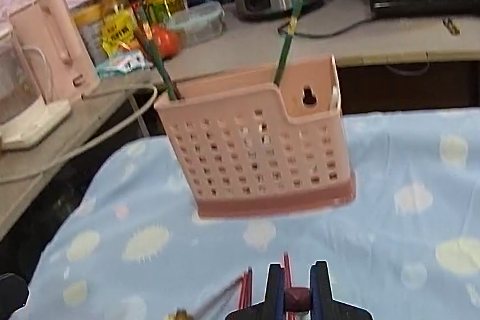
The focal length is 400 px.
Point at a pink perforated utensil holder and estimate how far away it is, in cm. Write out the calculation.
Position in the image: (259, 148)
Endpoints: (243, 70), (267, 215)
Apparent size = √((267 − 243)² + (215 − 70)²) = 147 px
Physical size ≈ 16.2 cm
Depth = focal length × physical size ÷ apparent size = 400 × 16.2 ÷ 147 = 44.1 cm
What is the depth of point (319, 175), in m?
0.42
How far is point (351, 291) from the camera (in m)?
0.34
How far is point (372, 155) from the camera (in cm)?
47.3
